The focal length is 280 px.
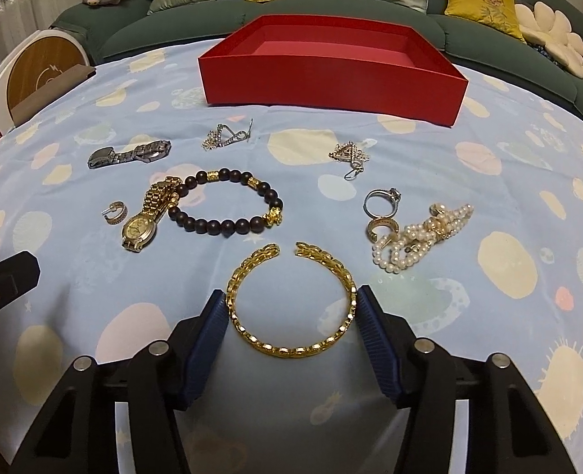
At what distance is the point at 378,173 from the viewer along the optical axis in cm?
17.6

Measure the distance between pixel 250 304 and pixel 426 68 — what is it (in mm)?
338

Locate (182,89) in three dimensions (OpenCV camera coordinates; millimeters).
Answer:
(-128, -170, 273)

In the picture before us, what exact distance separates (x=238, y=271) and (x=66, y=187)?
0.187m

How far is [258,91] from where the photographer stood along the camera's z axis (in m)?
0.224

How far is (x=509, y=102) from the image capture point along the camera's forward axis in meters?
0.267

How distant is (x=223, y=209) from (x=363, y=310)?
3.85 inches

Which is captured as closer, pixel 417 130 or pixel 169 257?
pixel 169 257

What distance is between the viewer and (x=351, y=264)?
0.449 ft

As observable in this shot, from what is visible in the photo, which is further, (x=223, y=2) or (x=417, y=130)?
(x=223, y=2)

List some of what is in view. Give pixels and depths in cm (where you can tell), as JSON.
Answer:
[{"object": "red box", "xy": [334, 77], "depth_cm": 20.8}, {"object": "blue patterned tablecloth", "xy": [514, 163], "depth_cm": 18.6}, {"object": "black bead bracelet", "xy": [228, 206]}, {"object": "gold bangle", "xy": [291, 303]}]

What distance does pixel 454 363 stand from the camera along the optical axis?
0.066m

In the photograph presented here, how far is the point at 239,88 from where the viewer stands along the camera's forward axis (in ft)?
0.734

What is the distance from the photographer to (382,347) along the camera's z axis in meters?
0.083

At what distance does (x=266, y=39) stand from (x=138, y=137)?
297 mm

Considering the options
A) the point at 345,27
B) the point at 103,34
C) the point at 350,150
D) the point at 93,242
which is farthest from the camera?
the point at 103,34

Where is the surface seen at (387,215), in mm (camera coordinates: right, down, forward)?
(56, -12, 154)

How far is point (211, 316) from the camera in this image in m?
0.101
